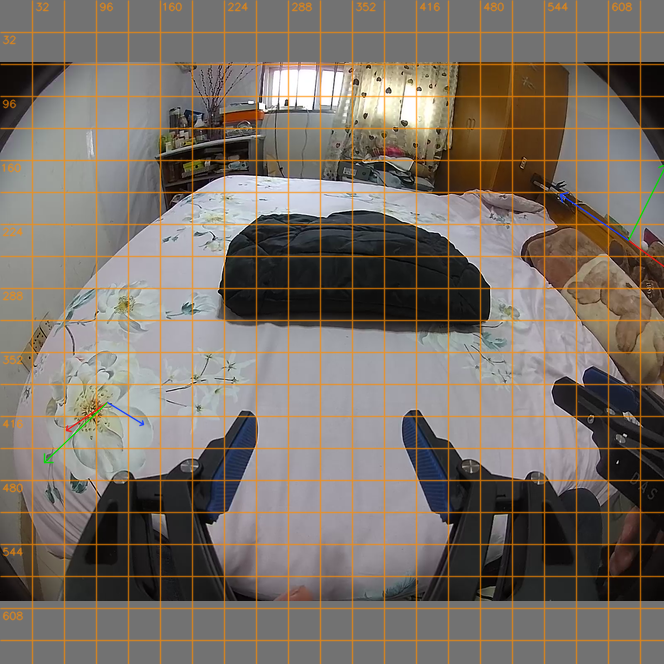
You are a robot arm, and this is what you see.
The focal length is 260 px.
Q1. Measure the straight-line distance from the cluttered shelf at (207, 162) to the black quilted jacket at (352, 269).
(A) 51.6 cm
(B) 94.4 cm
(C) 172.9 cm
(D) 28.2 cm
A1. (C) 172.9 cm

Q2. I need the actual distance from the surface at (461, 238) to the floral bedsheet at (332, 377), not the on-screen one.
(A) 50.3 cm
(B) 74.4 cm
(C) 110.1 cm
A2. (B) 74.4 cm

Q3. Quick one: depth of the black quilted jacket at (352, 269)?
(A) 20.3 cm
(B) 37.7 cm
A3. (B) 37.7 cm

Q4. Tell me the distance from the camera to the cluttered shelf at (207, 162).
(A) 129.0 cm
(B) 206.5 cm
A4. (A) 129.0 cm

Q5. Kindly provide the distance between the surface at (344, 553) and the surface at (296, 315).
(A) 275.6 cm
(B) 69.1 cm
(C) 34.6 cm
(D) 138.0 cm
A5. (C) 34.6 cm

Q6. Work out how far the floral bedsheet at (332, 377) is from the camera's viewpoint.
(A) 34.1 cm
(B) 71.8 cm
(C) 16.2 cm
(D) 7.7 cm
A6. (A) 34.1 cm

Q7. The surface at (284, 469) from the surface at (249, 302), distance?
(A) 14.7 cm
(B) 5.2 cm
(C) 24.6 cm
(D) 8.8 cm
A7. (C) 24.6 cm

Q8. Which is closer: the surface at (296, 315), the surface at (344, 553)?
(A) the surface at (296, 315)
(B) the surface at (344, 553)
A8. (B) the surface at (344, 553)

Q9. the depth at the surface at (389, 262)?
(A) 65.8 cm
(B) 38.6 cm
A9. (B) 38.6 cm

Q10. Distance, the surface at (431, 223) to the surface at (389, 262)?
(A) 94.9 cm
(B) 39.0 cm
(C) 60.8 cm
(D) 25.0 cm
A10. (C) 60.8 cm

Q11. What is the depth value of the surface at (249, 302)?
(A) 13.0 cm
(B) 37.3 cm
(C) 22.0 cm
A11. (B) 37.3 cm

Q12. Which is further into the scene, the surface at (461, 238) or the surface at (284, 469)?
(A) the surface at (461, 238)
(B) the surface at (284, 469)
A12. (A) the surface at (461, 238)

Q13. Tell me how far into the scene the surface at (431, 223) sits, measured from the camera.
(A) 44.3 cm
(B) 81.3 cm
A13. (B) 81.3 cm

